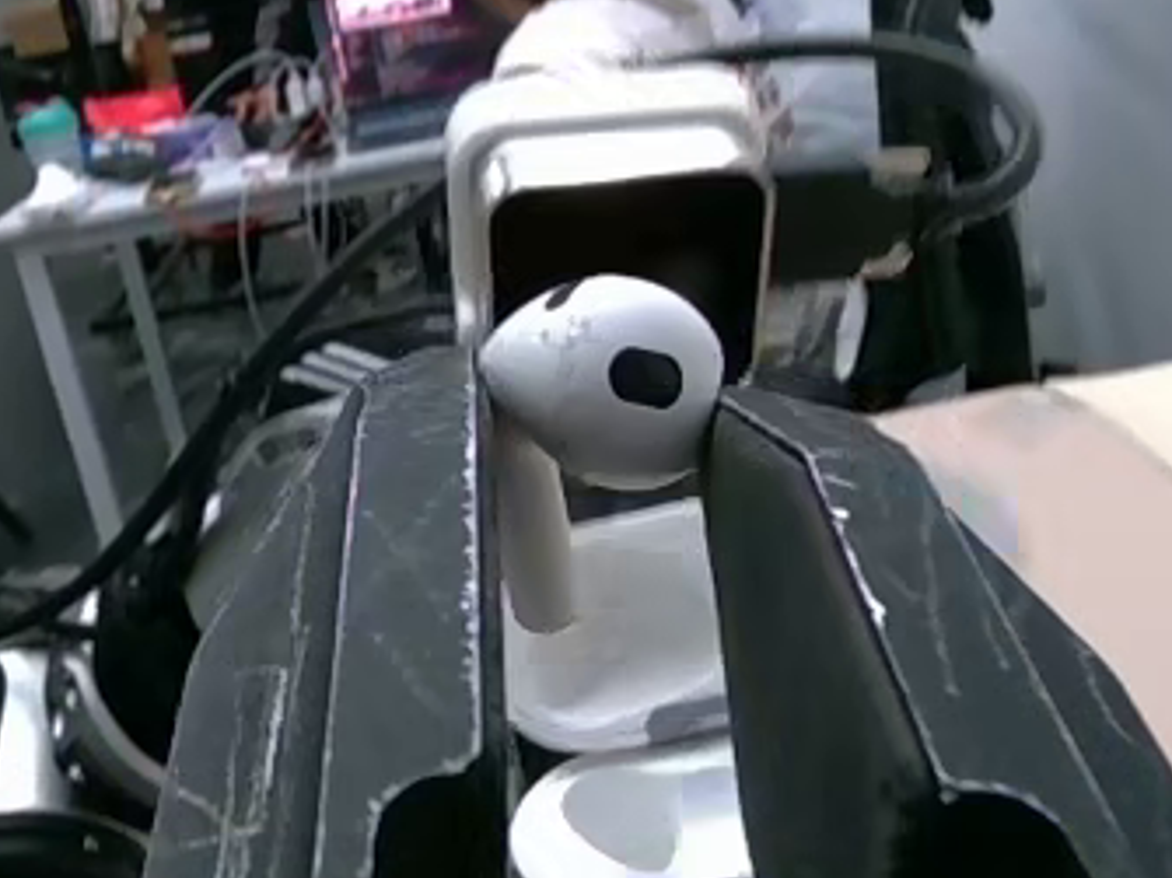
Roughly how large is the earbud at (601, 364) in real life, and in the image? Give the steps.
Actual span ≈ 1.6 cm
Opposite edges: (540, 303), (699, 461)
Apparent span = √((699 - 540)² + (461 - 303)²) = 224 px
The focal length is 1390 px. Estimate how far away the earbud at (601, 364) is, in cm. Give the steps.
Distance from the camera = focal length · actual span / apparent span = 1390 · 1.6 / 224 = 9.9 cm
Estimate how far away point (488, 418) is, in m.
0.089
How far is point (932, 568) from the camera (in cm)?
7.2
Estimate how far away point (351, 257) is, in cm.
27.8
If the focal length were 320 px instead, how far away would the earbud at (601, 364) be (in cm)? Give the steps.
Distance from the camera = focal length · actual span / apparent span = 320 · 1.6 / 224 = 2.3 cm
